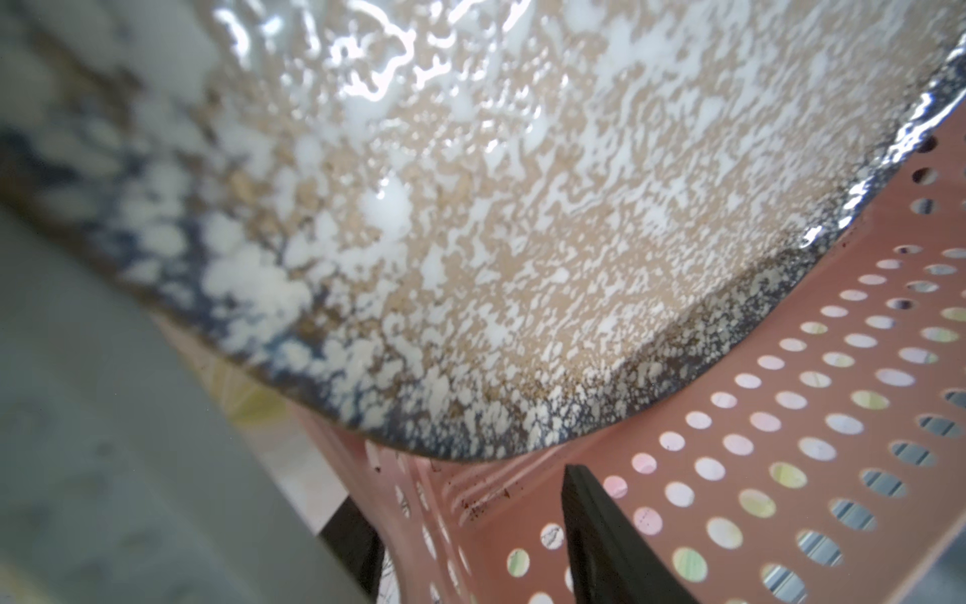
Q: Depth to the speckled glazed plate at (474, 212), please. In meters, please.
A: 0.071 m
Q: After going 0.03 m forward, am I still short of the perforated pink basket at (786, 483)? Yes or no?
A: No
Q: How far to the left or right of where the gripper is pointing is the perforated pink basket? In meters, please.
A: Right: 0.104 m
Q: Report the horizontal and vertical correction that brings the gripper in line with the speckled glazed plate. In meters, please.
A: Left: 0.001 m, up: 0.070 m
